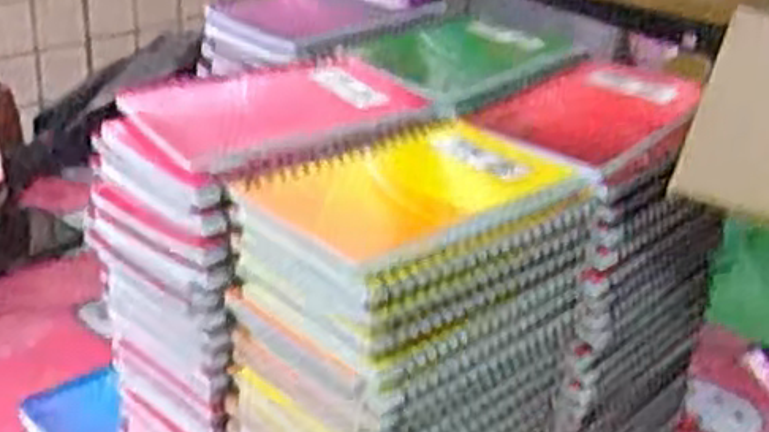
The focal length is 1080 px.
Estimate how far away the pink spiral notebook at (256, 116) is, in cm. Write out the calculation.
Opposite edges: (148, 138), (425, 97)
True span ~ 13.7 cm
Span in pixels = sqrt((425 - 148)**2 + (138 - 97)**2) = 280 px
Depth = focal length * true span / span in pixels = 1080 * 13.7 / 280 = 52.8 cm
